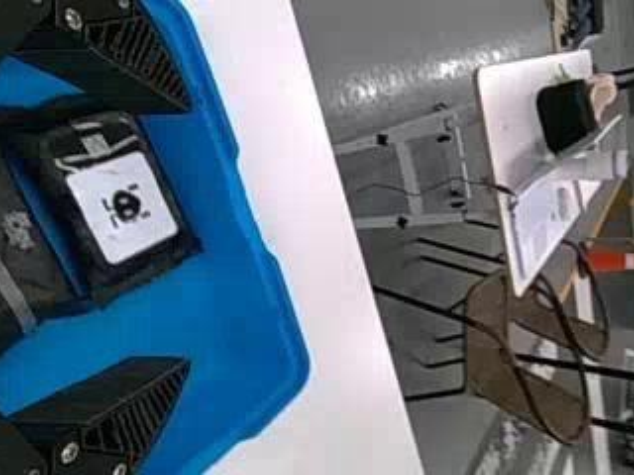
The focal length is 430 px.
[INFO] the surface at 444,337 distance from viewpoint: 215.9 cm
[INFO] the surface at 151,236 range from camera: 33.2 cm
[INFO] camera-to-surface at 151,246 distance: 33.2 cm
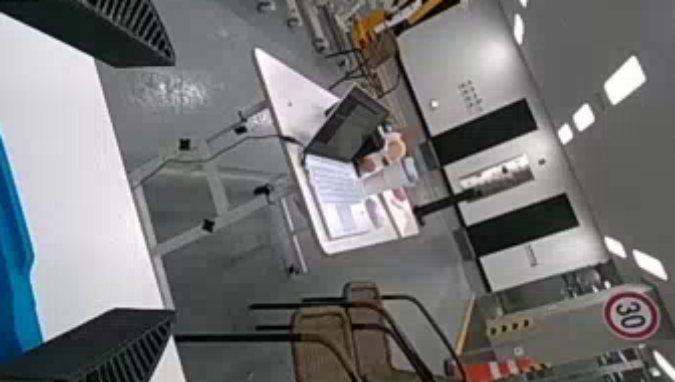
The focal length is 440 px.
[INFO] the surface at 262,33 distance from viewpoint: 324.1 cm
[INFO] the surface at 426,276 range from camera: 514.4 cm
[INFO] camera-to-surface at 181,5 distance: 235.8 cm
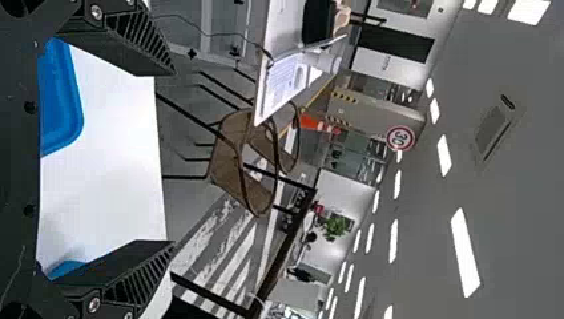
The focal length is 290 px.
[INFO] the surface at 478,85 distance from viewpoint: 478.9 cm
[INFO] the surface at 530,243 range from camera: 246.8 cm
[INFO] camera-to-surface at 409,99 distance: 936.5 cm
